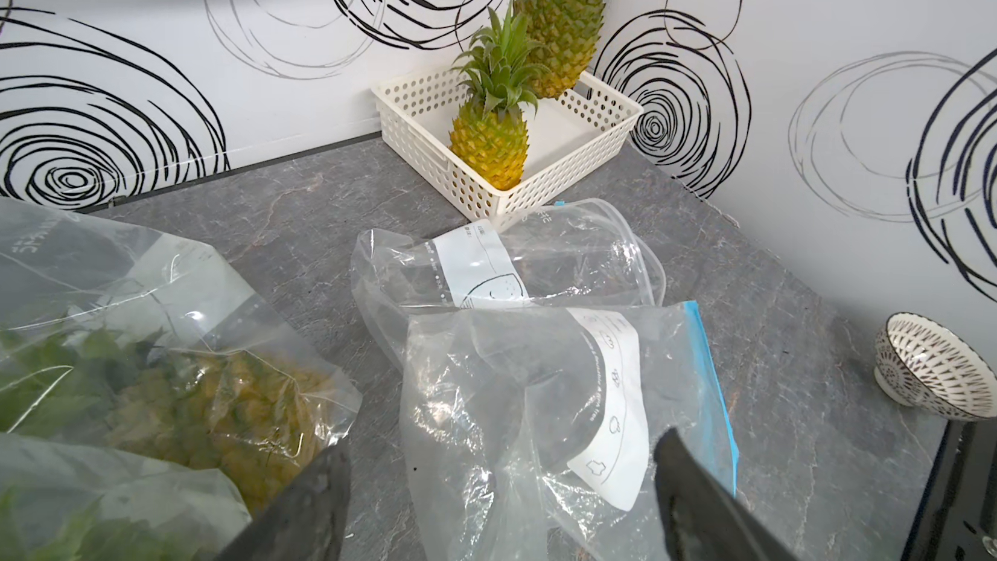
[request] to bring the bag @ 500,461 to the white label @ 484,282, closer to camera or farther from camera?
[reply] farther
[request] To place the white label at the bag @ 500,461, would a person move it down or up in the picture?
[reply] down
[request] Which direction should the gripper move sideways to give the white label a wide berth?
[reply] right
